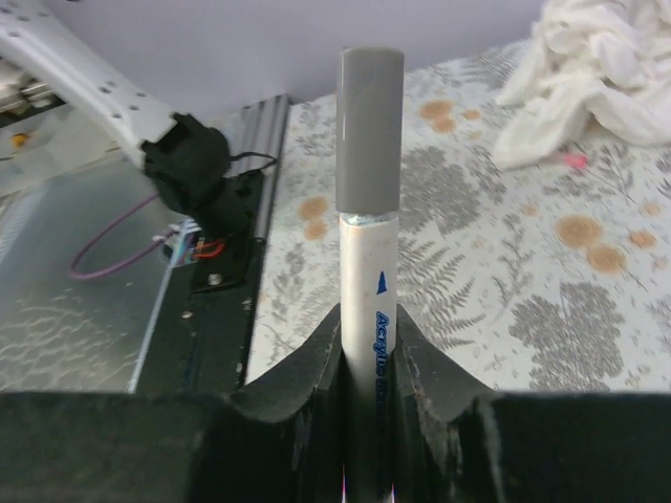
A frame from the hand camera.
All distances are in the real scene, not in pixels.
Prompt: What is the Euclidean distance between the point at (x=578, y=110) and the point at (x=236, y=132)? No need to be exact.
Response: My estimate is 52 centimeters.

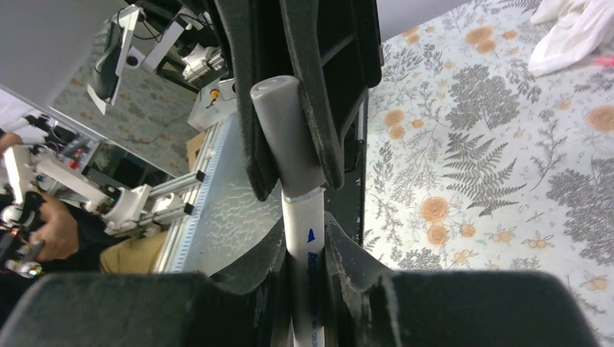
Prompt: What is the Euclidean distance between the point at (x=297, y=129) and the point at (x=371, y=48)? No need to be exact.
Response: My estimate is 7 centimeters.

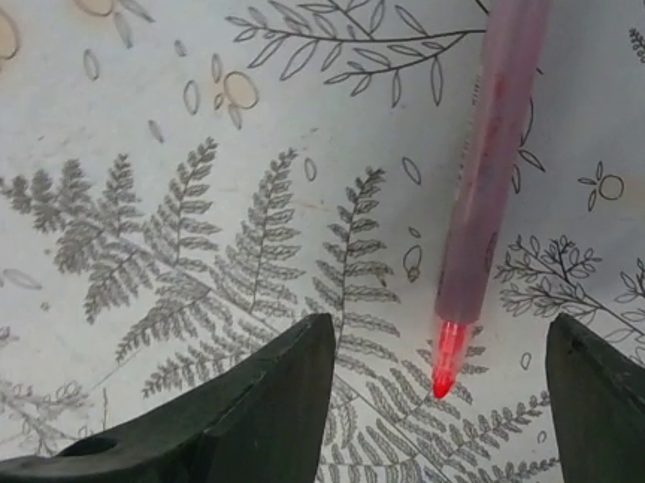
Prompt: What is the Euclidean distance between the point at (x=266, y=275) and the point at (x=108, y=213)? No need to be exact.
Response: My estimate is 4 centimeters.

